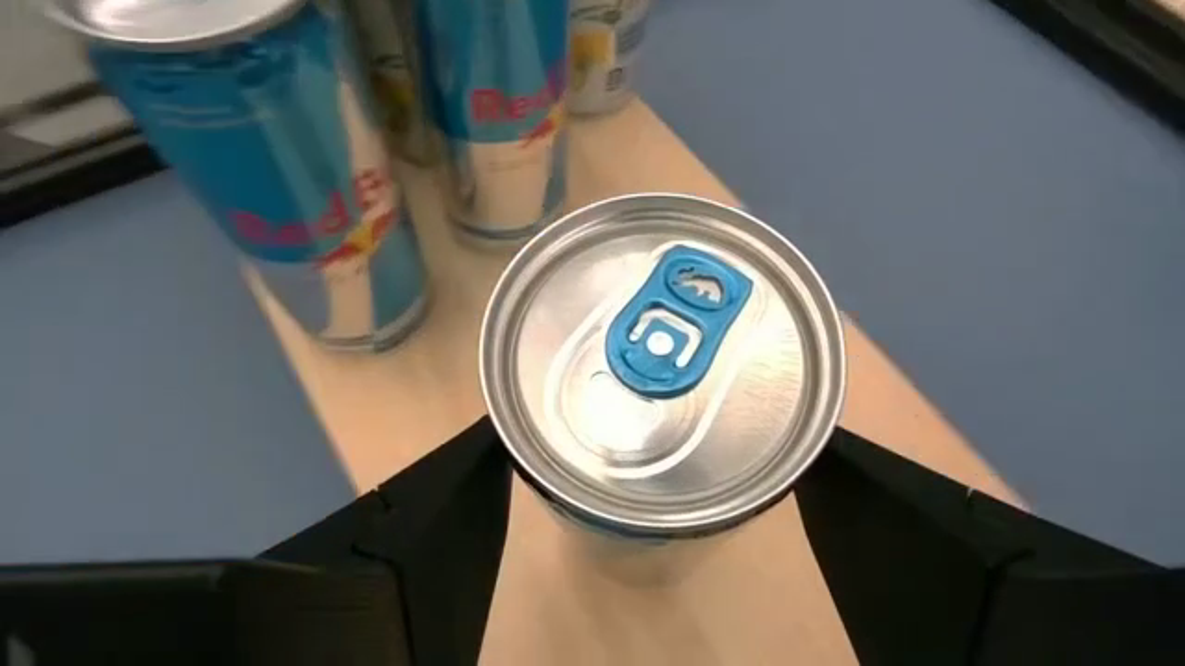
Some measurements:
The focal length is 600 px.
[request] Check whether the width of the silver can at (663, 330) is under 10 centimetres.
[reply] Yep.
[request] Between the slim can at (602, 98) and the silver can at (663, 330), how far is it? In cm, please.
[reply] 20.4
